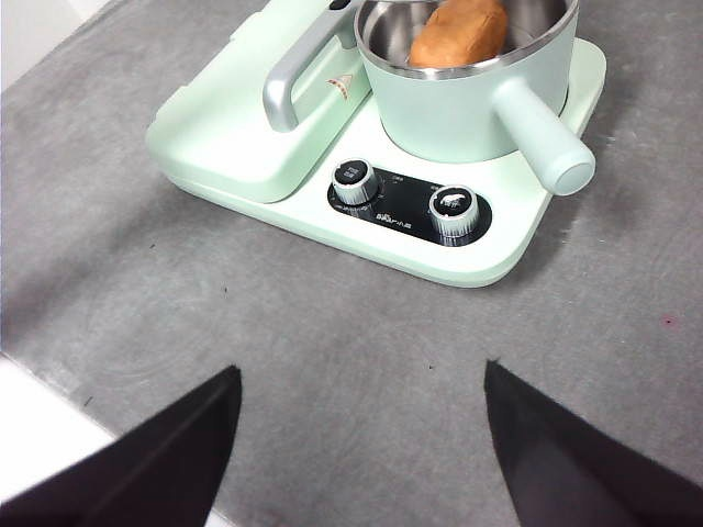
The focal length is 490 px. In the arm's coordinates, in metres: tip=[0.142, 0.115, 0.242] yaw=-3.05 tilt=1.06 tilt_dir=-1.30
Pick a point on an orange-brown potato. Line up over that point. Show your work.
Orange-brown potato: at (459, 31)
Where the gripper would land: below the image
Offset right in the image ≈ 0.047 m
Offset up in the image ≈ 0.282 m
Image right, in the arm's axes = (cos(yaw), sin(yaw)) = (cos(-3.05), sin(-3.05)) = (-0.996, -0.091)
Image up, in the arm's axes = (-sin(yaw), cos(yaw)) = (0.091, -0.996)
Move = offset right * image right + offset up * image up = 0.047 * (-0.996, -0.091) + 0.282 * (0.091, -0.996) = (-0.021, -0.285) m
Goal = tip + move = (0.142, 0.115) + (-0.021, -0.285) = (0.121, -0.170) m
Distance to move = sqrt((-0.021)^2 + (-0.285)^2) = 0.286 m
Lined up to begin with (within 0.02 m)? 0.286 >= 0.02, so no
